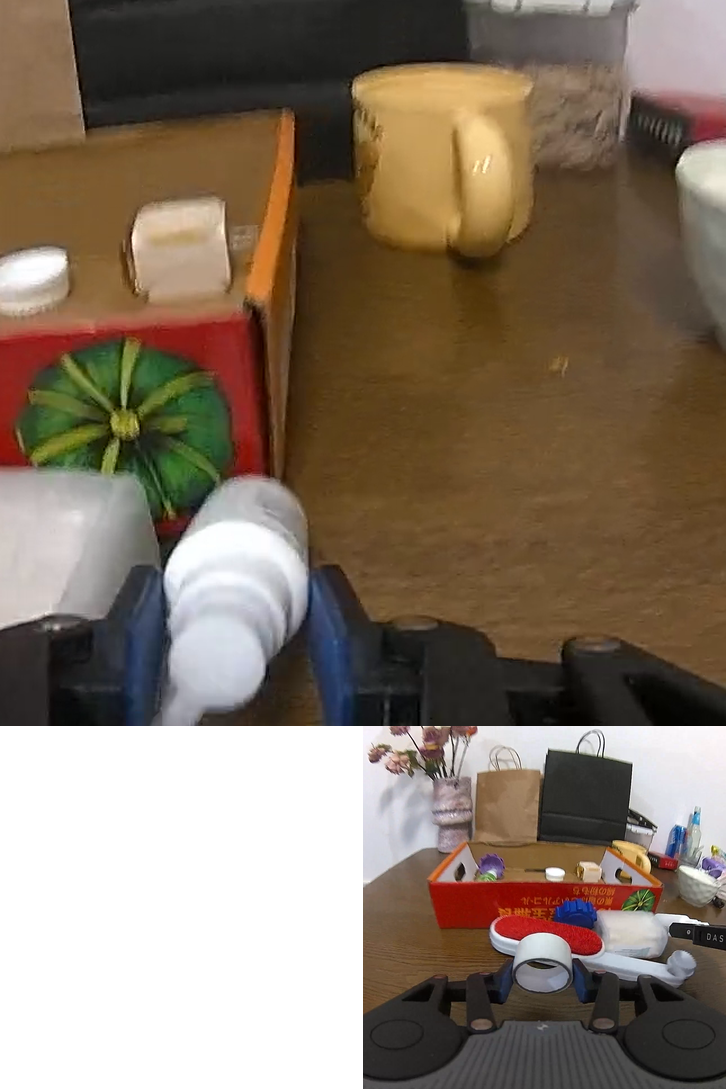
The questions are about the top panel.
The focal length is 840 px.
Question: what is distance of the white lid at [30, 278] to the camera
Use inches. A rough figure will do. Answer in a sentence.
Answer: The white lid at [30, 278] sits 15 inches from the camera.

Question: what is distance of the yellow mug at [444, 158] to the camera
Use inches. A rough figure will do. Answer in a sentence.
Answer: The yellow mug at [444, 158] sits 16 inches from the camera.

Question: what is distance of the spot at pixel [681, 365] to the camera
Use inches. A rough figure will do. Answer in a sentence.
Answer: The spot at pixel [681, 365] sits 12 inches from the camera.

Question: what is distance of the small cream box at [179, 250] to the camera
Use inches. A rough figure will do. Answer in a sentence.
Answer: The small cream box at [179, 250] sits 14 inches from the camera.

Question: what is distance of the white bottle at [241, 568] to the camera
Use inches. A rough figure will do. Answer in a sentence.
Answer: The white bottle at [241, 568] sits 5 inches from the camera.

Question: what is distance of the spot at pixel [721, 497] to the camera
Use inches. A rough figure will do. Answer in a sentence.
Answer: The spot at pixel [721, 497] sits 9 inches from the camera.

